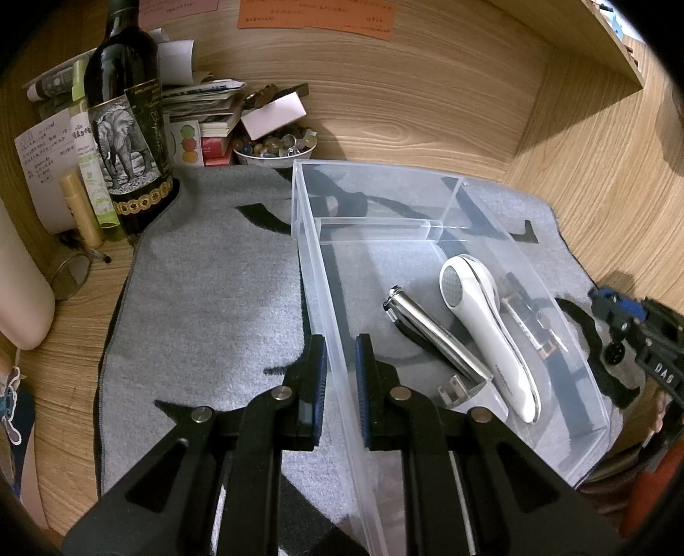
| distance from camera to the point at (195, 344) (cm) | 15.6 |
| which farther the point at (429, 126) or the point at (149, 143) | point at (429, 126) |
| distance camera to the point at (212, 332) (cm) | 16.4 |
| camera depth of the point at (362, 173) (cm) | 20.0 |
| closest to lens, the point at (274, 410) or the point at (170, 394) | point at (274, 410) |
| distance between the point at (212, 332) and the point at (195, 344) (cm) | 1.5 |
